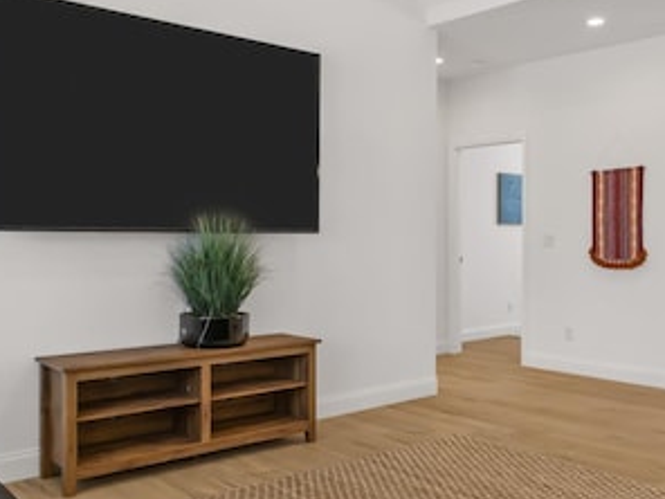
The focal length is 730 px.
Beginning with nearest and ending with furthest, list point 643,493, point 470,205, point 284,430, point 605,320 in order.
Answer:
point 643,493, point 284,430, point 605,320, point 470,205

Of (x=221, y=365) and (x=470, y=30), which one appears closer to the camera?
(x=221, y=365)

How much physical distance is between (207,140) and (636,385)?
366 cm

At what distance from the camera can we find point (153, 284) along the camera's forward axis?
3.85 m

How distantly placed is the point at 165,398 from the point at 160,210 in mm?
935

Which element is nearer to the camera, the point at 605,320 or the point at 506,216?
the point at 605,320

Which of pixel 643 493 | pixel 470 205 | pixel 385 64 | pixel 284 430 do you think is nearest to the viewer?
pixel 643 493

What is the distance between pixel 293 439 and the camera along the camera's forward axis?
4.15 m

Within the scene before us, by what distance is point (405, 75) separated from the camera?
492 cm

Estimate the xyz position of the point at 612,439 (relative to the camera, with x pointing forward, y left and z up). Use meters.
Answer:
(4.04, -1.55, -1.04)

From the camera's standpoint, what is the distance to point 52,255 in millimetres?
3529

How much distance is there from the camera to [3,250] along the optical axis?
3.38 m

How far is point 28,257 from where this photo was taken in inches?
136

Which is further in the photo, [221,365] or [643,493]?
[221,365]

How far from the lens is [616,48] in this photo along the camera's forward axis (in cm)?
557

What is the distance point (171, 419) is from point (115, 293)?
2.37 ft

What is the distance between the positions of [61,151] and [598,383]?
415cm

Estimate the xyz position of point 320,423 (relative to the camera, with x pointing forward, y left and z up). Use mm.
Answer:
(4416, 66, -1028)

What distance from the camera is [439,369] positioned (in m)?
6.14

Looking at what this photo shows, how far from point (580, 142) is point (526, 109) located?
24.5 inches

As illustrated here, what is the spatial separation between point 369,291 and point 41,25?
8.02 ft

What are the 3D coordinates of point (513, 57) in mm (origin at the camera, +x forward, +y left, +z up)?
(6038, -1524, 1615)

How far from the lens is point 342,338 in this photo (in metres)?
4.62
